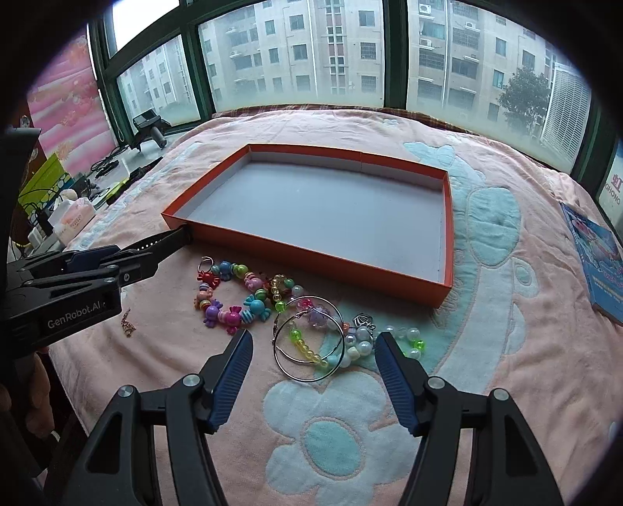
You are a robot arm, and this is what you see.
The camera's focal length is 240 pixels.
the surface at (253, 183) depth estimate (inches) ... 11.9
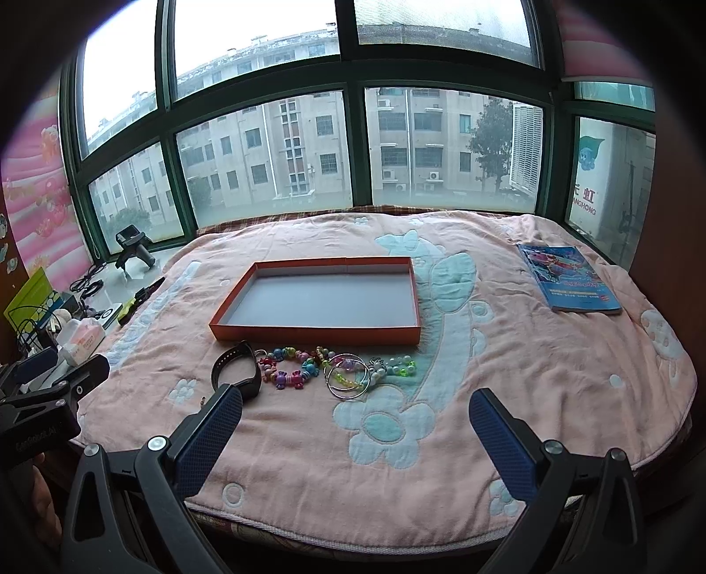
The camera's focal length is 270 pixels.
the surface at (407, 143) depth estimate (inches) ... 25.7
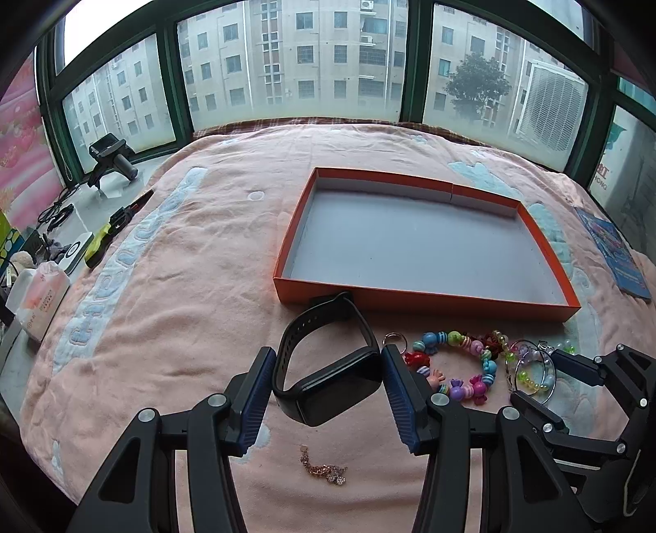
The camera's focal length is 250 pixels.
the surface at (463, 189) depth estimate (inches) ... 11.2
